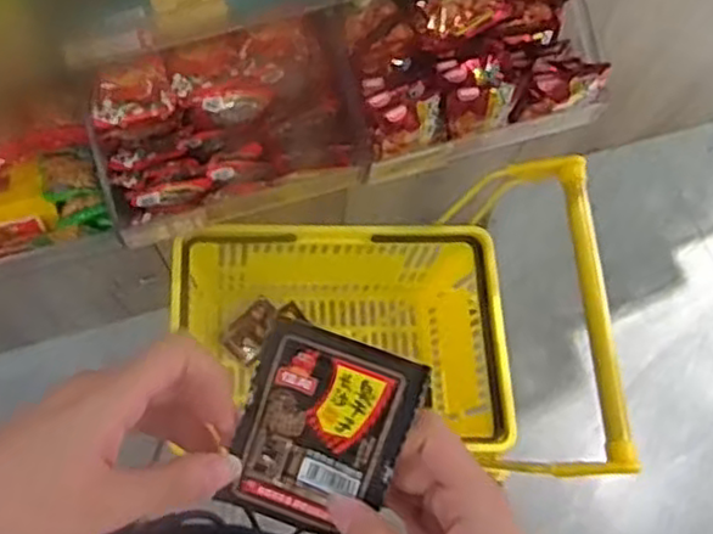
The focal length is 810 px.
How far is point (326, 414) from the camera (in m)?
0.36
